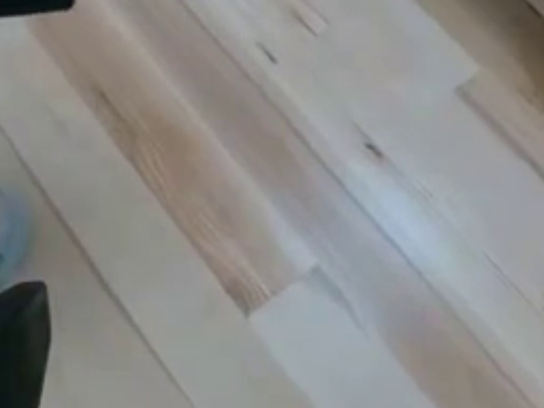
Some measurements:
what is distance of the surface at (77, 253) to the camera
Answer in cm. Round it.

34

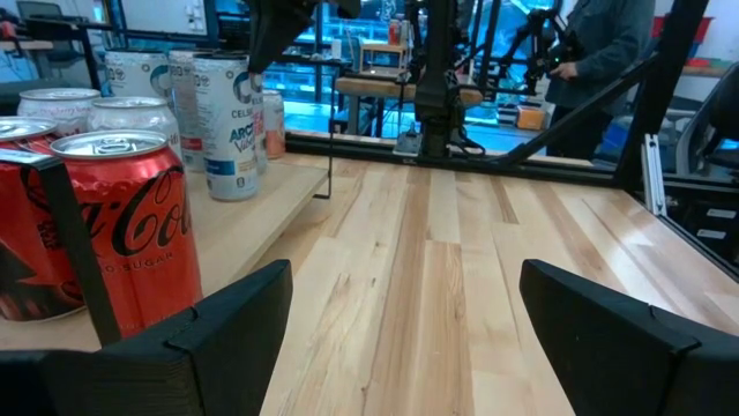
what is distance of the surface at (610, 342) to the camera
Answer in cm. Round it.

7

